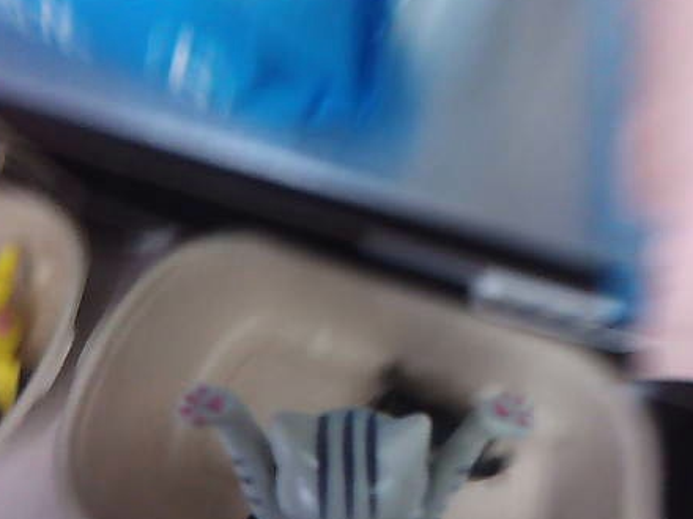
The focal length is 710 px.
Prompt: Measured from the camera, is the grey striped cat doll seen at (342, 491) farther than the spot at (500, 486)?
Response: No.

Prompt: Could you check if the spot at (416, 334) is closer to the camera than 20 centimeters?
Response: No.

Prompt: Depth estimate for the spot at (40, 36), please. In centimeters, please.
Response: Roughly 21.4 centimeters.

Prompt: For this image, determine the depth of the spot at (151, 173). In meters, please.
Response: Roughly 0.215 meters.

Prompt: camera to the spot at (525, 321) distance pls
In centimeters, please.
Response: Roughly 22.0 centimeters.

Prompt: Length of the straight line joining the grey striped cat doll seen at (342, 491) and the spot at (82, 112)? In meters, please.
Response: Roughly 0.165 meters.

